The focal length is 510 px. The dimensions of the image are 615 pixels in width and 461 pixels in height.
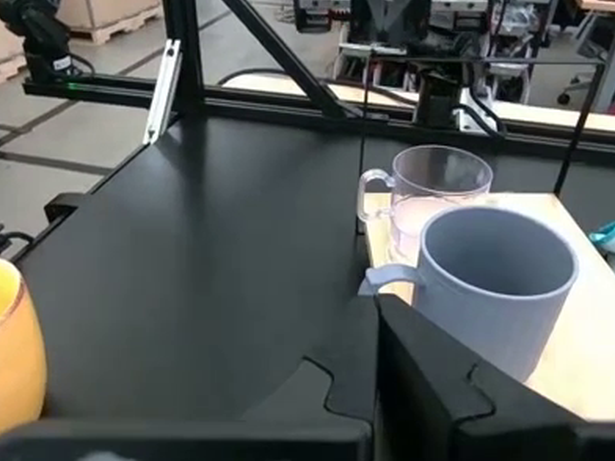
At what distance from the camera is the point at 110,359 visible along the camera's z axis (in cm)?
37.8

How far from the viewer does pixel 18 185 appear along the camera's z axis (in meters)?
2.103

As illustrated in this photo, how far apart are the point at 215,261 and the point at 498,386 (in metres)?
0.426

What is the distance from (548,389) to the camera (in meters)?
0.311

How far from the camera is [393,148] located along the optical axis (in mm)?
667

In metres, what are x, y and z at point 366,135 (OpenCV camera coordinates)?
(0.081, -0.130, 0.696)

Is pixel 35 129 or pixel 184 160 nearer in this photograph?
pixel 184 160

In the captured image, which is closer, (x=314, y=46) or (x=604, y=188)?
(x=604, y=188)

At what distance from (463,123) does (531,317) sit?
480 mm

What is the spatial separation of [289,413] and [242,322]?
0.361 metres

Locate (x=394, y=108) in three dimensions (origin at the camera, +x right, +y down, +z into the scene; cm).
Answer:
(12.4, -17.3, 72.2)

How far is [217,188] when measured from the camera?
0.577 metres

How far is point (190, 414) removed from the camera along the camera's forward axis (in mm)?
340

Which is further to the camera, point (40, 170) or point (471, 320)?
point (40, 170)

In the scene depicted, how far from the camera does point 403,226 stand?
0.390 meters

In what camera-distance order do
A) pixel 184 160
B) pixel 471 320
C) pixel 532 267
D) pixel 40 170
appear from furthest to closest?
pixel 40 170
pixel 184 160
pixel 532 267
pixel 471 320

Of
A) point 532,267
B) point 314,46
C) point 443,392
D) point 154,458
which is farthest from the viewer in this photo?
point 314,46

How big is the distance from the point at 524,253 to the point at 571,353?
90mm

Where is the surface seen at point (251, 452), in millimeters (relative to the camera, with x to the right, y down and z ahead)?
(-4, 15, 35)

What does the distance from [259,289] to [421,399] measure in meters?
0.379

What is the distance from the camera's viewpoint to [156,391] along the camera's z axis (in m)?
0.356

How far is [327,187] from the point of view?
584 mm

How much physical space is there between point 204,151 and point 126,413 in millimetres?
384
